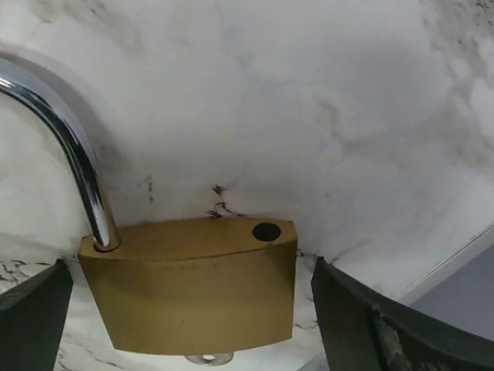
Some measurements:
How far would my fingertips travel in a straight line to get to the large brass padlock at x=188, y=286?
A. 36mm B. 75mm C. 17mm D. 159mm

C

